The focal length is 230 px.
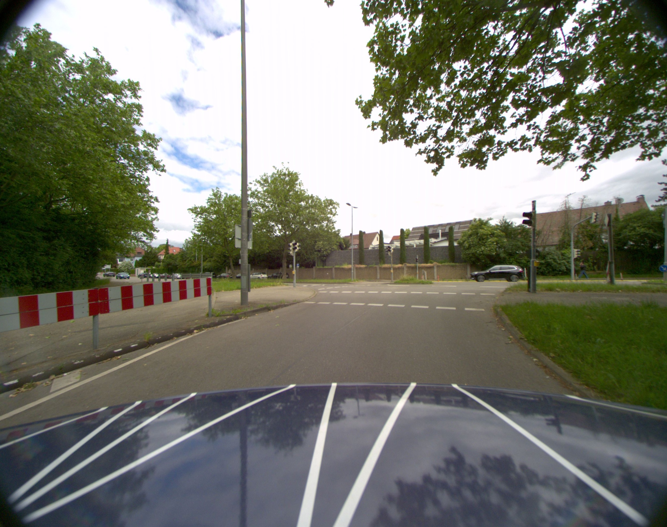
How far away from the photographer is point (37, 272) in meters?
13.3

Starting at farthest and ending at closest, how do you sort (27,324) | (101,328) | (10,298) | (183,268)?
(183,268) → (10,298) → (101,328) → (27,324)

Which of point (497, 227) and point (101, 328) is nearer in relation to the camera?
point (101, 328)

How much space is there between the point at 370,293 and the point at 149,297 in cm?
958

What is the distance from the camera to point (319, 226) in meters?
28.2

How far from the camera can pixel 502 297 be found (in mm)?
9246

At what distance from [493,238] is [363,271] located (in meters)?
17.8

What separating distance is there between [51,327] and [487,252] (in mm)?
33456

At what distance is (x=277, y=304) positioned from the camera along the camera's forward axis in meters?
9.44

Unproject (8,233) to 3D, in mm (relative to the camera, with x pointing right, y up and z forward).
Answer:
(-15430, 1537, 11070)

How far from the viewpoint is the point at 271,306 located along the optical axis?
898 cm

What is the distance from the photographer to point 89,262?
19231 millimetres

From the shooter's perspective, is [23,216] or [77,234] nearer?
[23,216]

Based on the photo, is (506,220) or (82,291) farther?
(506,220)

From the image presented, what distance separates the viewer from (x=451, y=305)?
27.1 feet

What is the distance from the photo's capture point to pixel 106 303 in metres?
4.57

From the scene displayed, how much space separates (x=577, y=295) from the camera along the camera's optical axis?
27.9ft

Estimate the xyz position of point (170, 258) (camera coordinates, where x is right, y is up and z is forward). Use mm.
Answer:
(-45958, 2225, 65606)

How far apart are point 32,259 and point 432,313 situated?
20.7 metres

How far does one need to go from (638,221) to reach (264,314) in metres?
38.0

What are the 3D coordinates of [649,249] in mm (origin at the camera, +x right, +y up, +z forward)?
(34265, 1825, 25511)

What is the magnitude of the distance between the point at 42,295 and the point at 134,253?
2217cm

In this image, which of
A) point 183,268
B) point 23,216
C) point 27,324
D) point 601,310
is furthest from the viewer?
point 183,268
